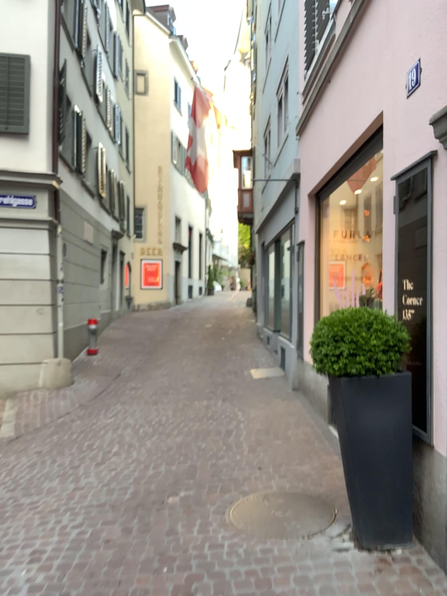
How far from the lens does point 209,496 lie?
3.70 meters

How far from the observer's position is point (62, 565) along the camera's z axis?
9.30 feet

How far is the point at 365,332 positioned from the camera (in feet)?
9.12

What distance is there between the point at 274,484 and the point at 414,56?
3.11 meters

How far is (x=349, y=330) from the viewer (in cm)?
281

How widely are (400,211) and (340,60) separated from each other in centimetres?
238

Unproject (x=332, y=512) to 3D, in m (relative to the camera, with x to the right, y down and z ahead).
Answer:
(0.74, 1.48, 3.35)

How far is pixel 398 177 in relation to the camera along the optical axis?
10.0 feet

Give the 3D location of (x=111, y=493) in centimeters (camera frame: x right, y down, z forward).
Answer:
(-86, 156, 386)

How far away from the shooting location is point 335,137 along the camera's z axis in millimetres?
4750

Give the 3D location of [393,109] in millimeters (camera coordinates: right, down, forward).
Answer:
(1106, -1178, 3229)

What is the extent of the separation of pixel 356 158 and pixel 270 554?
10.4 ft

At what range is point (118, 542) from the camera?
3.07 meters

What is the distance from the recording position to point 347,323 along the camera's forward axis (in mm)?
2859

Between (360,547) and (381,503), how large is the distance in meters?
0.30

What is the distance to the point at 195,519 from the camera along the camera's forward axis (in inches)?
131

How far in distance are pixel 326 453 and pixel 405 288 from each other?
2.14 metres
